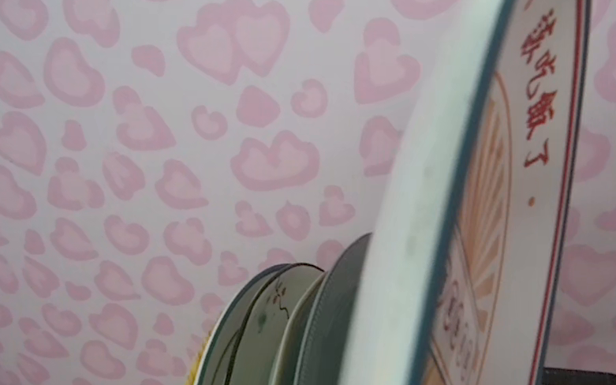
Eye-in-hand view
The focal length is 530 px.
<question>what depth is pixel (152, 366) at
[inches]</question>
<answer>It's 30.7 inches away.</answer>
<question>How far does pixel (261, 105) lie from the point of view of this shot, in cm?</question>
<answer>About 55.3 centimetres.</answer>
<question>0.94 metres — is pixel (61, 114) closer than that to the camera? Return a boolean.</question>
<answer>True</answer>
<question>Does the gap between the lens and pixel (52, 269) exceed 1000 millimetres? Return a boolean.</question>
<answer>False</answer>
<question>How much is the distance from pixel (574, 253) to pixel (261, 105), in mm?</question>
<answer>About 357 millimetres apart.</answer>
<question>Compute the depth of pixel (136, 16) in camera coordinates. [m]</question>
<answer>It's roughly 0.539 metres from the lens.</answer>
